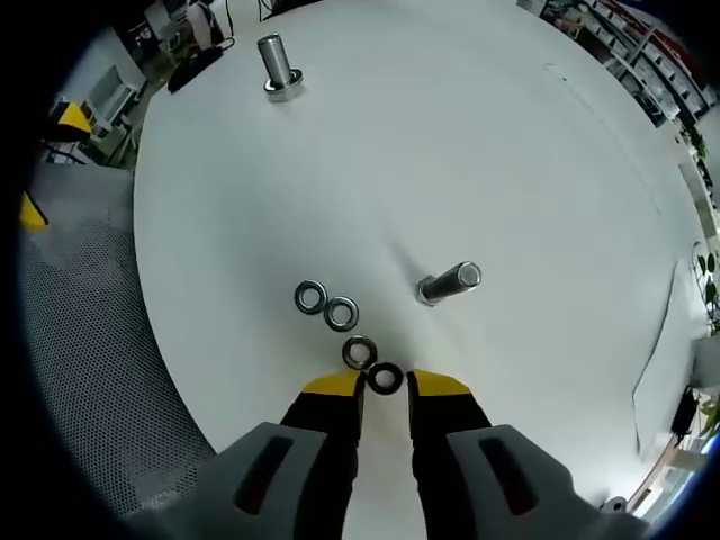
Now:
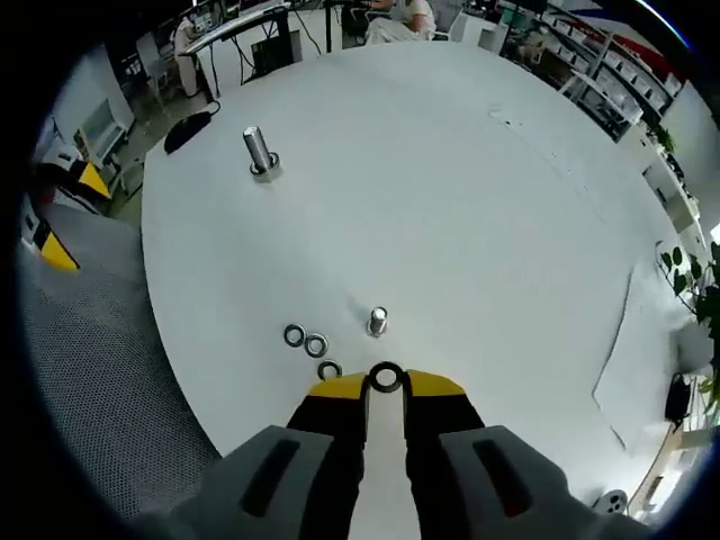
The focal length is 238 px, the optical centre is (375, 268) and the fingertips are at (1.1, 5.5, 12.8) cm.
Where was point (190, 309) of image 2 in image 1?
[178, 262]
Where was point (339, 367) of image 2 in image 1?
[373, 346]
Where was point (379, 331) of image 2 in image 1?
[433, 298]
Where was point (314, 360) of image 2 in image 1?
[337, 335]
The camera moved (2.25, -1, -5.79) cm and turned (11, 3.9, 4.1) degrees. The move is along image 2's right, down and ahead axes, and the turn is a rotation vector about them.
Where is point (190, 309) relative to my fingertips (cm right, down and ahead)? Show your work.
Same point in image 1: (178, 262)
Lens distortion: noticeable, but triangulation still works here
With the camera's turn undone = (178, 262) rotated by (-11, -3.9, -4.1) degrees = (146, 325)
Parallax in x = 146 - 190 = -44 px
Pixels from centre = 146 - 375 = -229 px
Depth = (focal length * move right - pixels from centre * move ahead) / parallax = (238 * 2.25 - (-229) * (-5.79)) / (-44) = (535.5 - 1325.91) / (-44) = -790.41 / (-44) = 18.0 cm
Right of the camera: about -18.3 cm
Down from the camera: about 4.1 cm
From the fingertips = (right, down, depth) - fingertips = (-18.3, 4.1, 18.0) - (1.1, 5.5, 12.8) = (-19.4, -1.4, 5.2) cm
Would closing now pinch that exact spot? no
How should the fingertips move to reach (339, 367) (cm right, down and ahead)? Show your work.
Same point in image 1: (373, 346)
Lens distortion: too large to triangulate
Depth by eye: about 17.7 cm
Right of the camera: about -2.9 cm
Down from the camera: about 7.9 cm
From the fingertips = (right, down, depth) - fingertips = (-2.9, 7.9, 17.7) - (1.1, 5.5, 12.8) = (-4.0, 2.4, 4.9) cm
Would closing now pinch that exact spot? no
